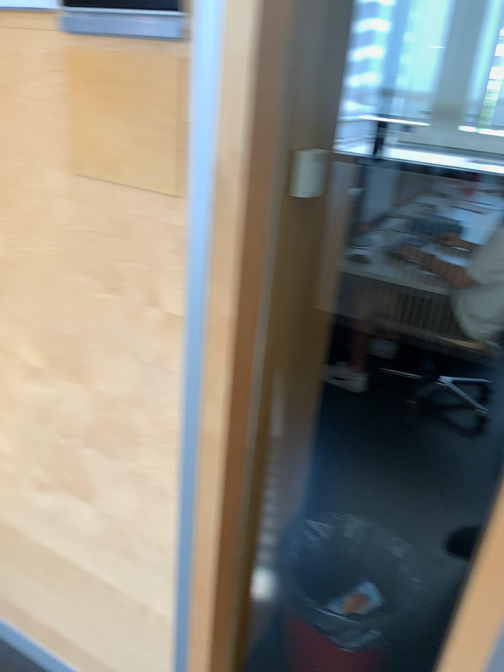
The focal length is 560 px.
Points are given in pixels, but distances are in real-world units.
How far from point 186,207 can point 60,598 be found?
112 centimetres

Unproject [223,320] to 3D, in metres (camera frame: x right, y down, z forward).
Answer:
(-0.04, -0.01, 0.87)

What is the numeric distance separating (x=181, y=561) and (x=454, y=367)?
7.90 feet

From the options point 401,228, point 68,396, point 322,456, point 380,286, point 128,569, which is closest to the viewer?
point 68,396

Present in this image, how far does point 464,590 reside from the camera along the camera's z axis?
2.71 feet

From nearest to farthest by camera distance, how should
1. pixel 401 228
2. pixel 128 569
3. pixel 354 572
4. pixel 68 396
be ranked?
pixel 68 396 → pixel 128 569 → pixel 354 572 → pixel 401 228

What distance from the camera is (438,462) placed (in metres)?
2.54

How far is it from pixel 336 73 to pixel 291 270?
0.41 meters

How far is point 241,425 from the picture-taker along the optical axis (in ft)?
3.36

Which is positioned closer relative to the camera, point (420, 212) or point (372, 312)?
point (372, 312)

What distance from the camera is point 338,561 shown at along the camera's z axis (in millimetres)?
1638

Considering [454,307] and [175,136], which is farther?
[454,307]

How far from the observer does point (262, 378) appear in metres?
1.25

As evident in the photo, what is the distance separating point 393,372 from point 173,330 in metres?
2.41

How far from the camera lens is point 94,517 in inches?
46.8

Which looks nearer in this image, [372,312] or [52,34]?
[52,34]

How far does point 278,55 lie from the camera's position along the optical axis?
2.63 feet

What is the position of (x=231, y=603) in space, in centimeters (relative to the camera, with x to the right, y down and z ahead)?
(-4, 58, 117)

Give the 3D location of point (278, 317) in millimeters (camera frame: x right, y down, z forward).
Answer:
(62, -25, 1272)

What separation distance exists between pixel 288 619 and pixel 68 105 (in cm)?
152

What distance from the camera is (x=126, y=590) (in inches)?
48.7

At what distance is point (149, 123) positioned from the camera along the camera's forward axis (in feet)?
2.60

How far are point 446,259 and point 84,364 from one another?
225 centimetres
